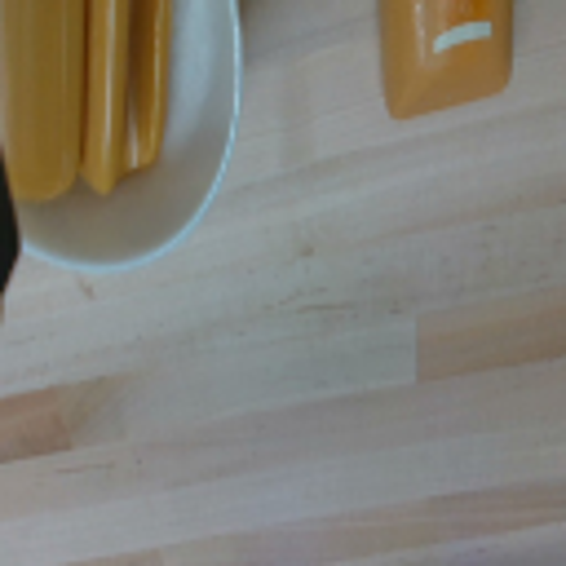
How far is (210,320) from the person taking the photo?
28.6cm

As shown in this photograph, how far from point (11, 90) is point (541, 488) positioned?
33.1cm

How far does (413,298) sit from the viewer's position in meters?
0.284

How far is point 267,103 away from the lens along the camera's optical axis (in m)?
0.239

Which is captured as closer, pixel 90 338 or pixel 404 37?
pixel 404 37

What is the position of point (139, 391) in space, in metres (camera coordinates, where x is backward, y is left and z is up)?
(-0.304, 0.080, -0.046)

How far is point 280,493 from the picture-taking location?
0.340 metres

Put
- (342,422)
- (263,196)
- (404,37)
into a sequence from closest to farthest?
(404,37) < (263,196) < (342,422)

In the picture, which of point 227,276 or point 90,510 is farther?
point 90,510

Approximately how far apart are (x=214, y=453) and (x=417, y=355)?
126 millimetres

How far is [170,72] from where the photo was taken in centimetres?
21.9

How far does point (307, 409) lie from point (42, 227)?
0.540 feet

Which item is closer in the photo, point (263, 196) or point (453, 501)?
point (263, 196)

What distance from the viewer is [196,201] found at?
0.203m

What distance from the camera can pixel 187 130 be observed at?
22.0cm

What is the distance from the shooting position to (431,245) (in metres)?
0.271

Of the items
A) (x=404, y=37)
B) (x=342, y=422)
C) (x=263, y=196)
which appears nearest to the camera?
(x=404, y=37)

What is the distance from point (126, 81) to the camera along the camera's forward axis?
0.203m

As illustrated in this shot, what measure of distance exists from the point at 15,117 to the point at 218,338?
0.135 meters

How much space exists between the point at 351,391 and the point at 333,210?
8.7cm

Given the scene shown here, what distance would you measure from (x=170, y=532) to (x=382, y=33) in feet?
0.851

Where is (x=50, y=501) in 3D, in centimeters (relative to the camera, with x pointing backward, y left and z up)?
(-33.6, 14.2, -10.1)

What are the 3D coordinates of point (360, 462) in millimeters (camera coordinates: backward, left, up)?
(-331, -46, -82)
